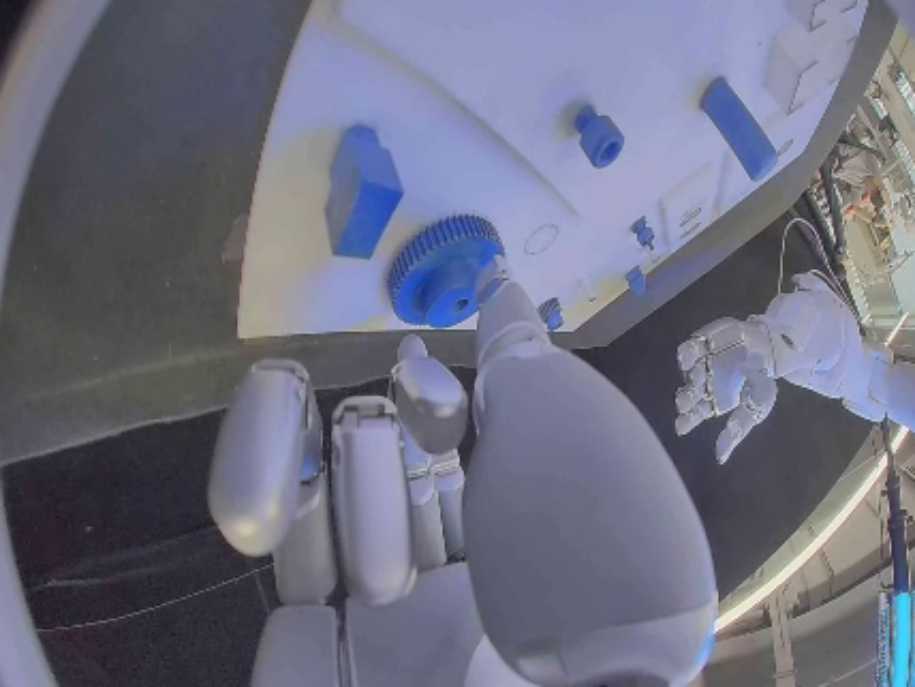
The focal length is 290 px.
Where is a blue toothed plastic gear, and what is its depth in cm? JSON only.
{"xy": [430, 281], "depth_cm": 12.0}
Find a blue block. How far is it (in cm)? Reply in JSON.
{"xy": [366, 191], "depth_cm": 5.7}
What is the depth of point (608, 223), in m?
0.18
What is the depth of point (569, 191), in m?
0.12
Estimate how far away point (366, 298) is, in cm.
13.1
